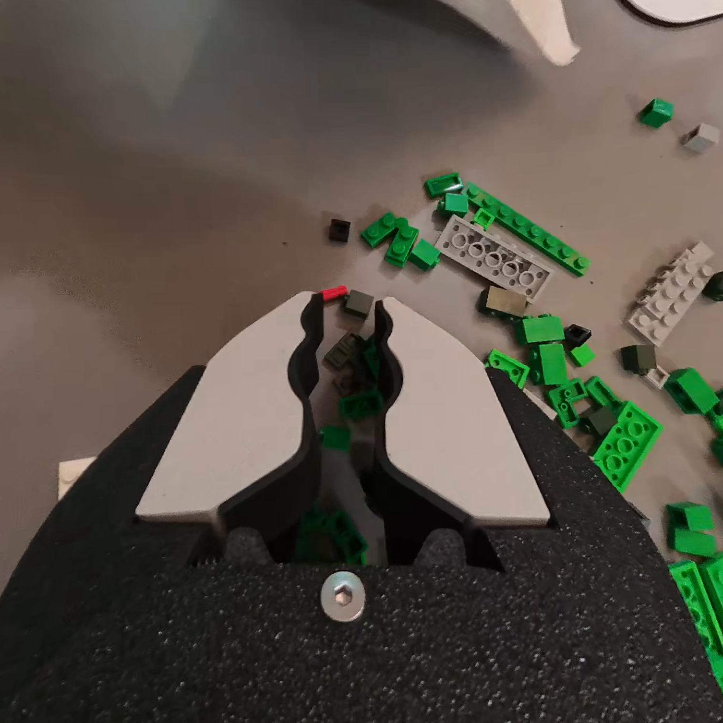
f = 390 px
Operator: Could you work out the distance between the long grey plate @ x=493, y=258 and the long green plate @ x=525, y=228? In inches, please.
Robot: Roughly 0.9in in a straight line.
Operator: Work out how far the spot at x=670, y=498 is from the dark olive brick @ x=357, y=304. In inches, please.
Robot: I'd say 5.7in.
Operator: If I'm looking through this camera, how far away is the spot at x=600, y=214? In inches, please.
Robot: Roughly 7.0in from the viewpoint.
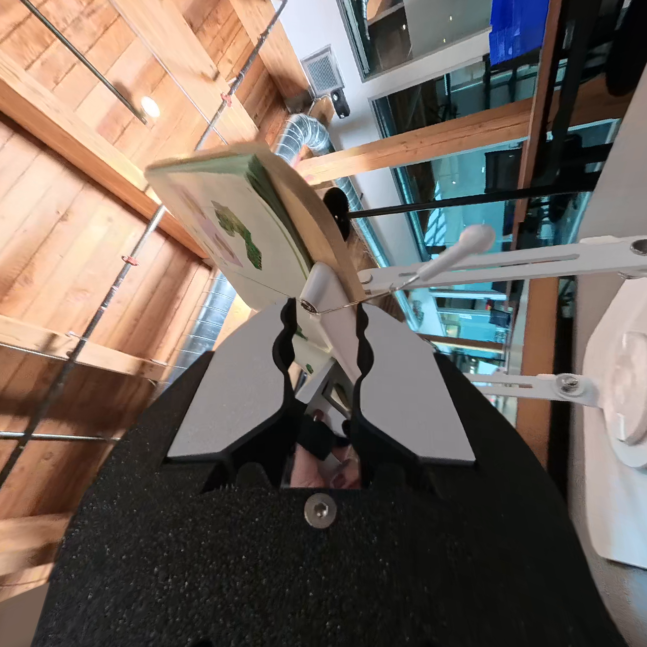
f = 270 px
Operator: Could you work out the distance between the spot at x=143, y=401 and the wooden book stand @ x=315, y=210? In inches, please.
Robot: Roughly 116.5in in a straight line.
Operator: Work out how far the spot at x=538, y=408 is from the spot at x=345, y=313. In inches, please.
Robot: I'd say 11.7in.
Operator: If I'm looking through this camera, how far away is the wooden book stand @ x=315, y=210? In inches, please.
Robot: Roughly 4.9in from the viewpoint.
